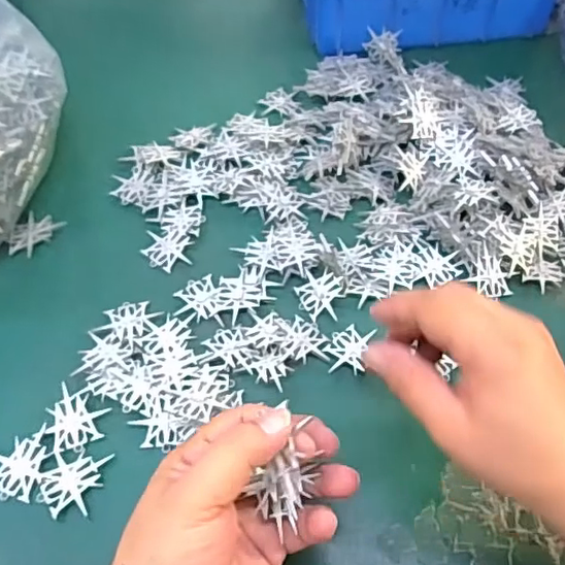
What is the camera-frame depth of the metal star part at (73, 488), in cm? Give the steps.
Edges: (112, 454), (53, 519)
Physical size across the line of sight ≈ 4.8 cm
Apparent size = sqrt((112 - 53)^2 + (519 - 454)^2) = 88 px
Focal length ≈ 590 px
Depth = focal length * physical size / apparent size = 590 * 4.8 / 88 = 32.2 cm
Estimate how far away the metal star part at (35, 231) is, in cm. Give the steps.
Edges: (9, 255), (50, 215)
Physical size across the line of sight ≈ 4.0 cm
Apparent size = sqrt((50 - 9)^2 + (255 - 215)^2) = 57 px
Depth = focal length * physical size / apparent size = 590 * 4.0 / 57 = 41.4 cm
